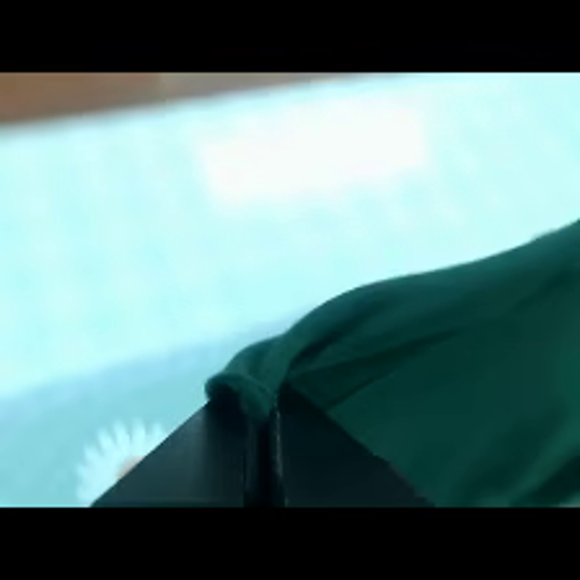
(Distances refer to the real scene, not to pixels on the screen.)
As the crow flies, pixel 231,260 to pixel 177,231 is 0.077 meters.
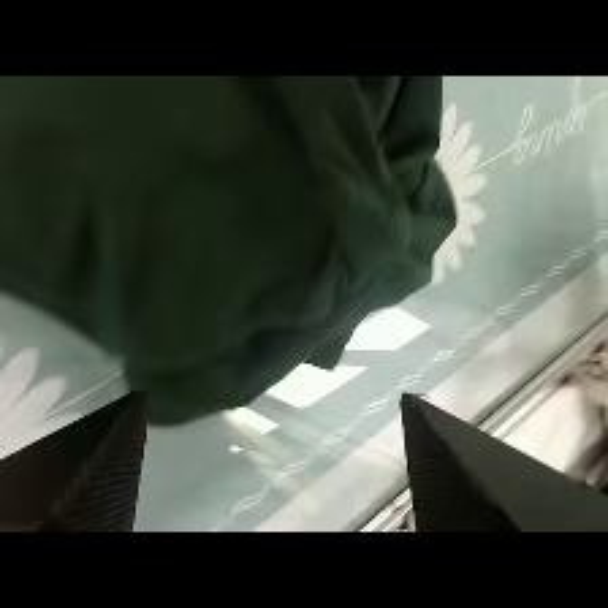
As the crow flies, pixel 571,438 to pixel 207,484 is 0.370 meters.
